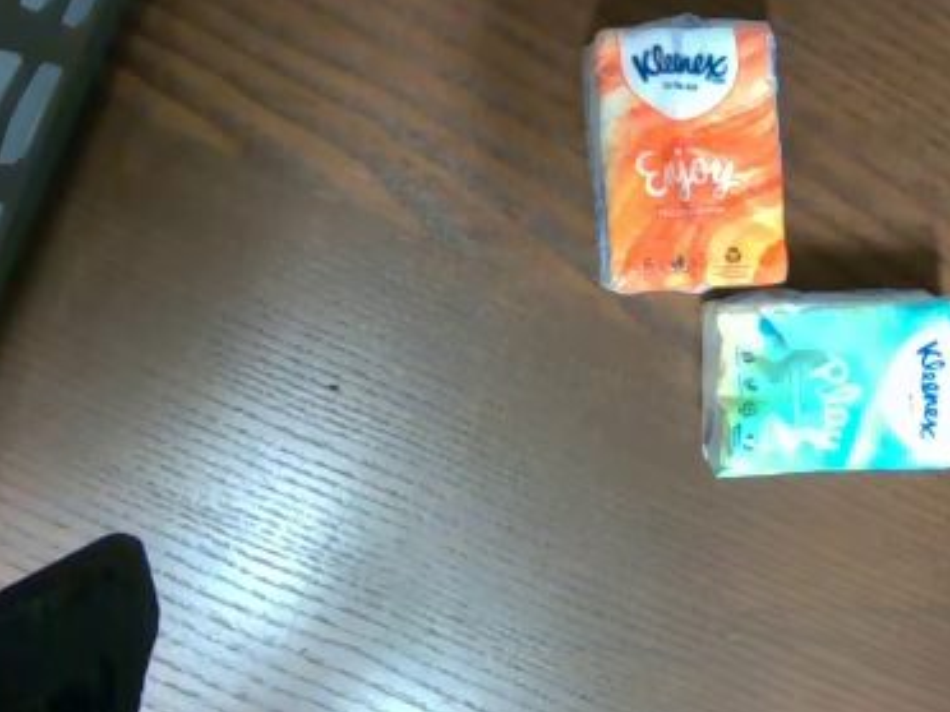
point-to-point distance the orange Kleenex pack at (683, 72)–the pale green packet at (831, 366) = 9.3cm
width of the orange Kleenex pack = 5.3cm
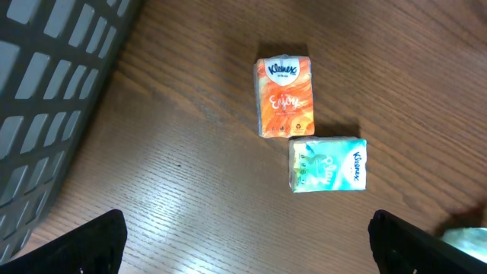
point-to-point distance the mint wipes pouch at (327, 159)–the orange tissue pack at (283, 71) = 9.4cm
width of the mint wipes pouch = 5.1cm
